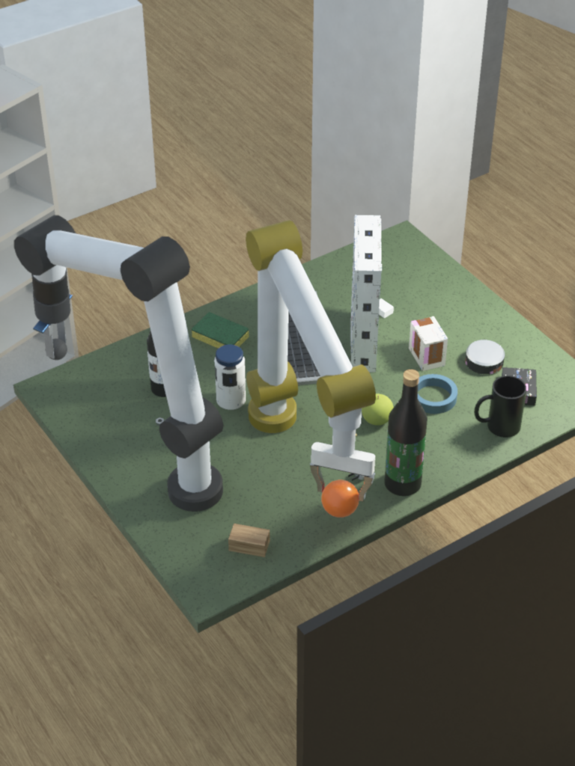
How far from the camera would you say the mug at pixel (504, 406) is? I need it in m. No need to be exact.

3.0

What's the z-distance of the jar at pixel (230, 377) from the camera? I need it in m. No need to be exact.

3.1

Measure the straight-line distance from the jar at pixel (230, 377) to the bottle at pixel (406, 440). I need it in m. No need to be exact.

0.4

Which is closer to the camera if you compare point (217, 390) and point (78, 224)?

point (217, 390)

